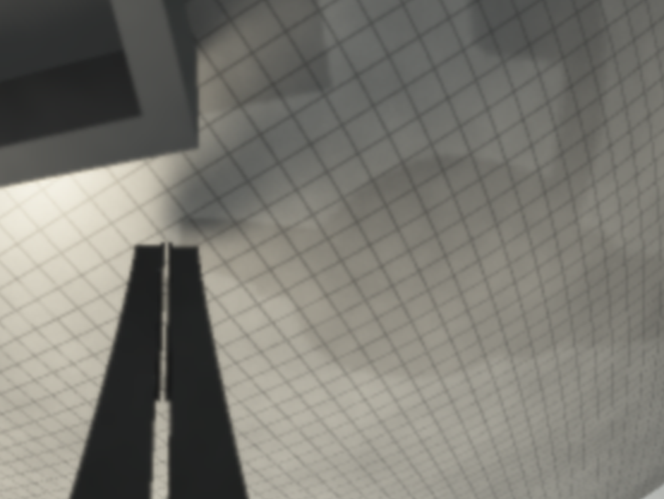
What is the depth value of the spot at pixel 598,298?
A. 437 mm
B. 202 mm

B.

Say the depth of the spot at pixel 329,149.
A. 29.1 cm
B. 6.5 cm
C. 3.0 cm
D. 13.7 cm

D.

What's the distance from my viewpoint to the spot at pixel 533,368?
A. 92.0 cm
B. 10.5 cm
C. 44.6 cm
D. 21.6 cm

D.

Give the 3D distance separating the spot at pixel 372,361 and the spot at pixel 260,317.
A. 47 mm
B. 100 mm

A.

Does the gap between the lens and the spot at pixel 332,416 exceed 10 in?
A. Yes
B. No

B.

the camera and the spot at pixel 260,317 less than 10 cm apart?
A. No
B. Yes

A.

